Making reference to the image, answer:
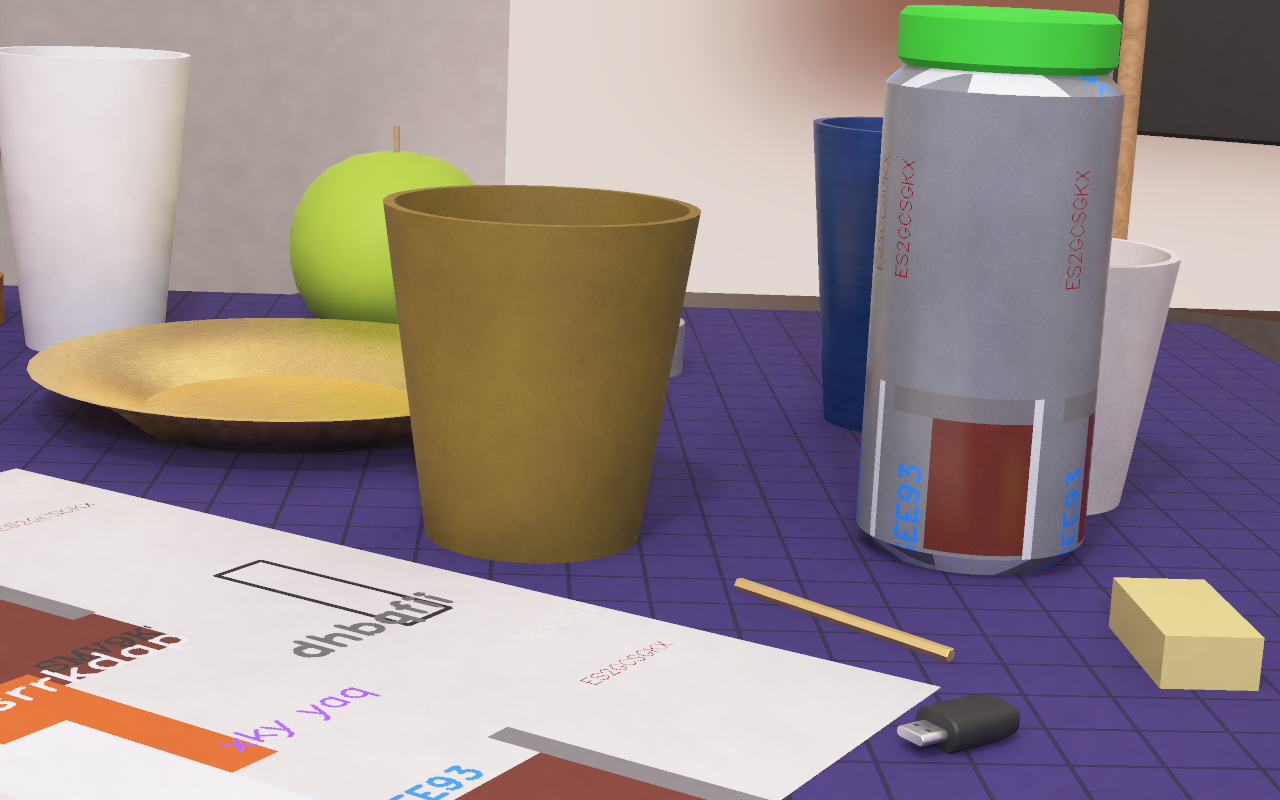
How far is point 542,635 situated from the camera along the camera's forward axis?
486 millimetres

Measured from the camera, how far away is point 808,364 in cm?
81.5

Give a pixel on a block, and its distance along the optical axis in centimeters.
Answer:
[1186,634], 46.7 centimeters

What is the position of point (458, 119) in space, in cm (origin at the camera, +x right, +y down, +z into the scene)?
(-48.3, -74.7, 547.6)

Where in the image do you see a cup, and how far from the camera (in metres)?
[91, 183], 0.753 metres

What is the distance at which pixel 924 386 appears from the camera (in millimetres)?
538

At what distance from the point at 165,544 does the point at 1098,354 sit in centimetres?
25.2

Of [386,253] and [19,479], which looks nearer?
[19,479]

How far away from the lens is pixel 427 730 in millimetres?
425

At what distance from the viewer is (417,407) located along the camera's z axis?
0.546 m

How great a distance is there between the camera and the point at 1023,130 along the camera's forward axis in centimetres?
51.7

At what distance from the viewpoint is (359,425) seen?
24.65 inches

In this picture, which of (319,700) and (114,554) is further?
(114,554)

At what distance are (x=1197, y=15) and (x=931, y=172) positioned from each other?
6.360ft

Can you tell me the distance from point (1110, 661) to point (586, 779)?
14.7 centimetres

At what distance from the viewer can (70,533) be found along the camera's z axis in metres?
0.550

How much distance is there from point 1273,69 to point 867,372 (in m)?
1.908

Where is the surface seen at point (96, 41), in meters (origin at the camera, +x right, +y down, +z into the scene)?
(-1.106, -0.730, 4.188)

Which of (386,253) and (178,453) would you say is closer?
(178,453)
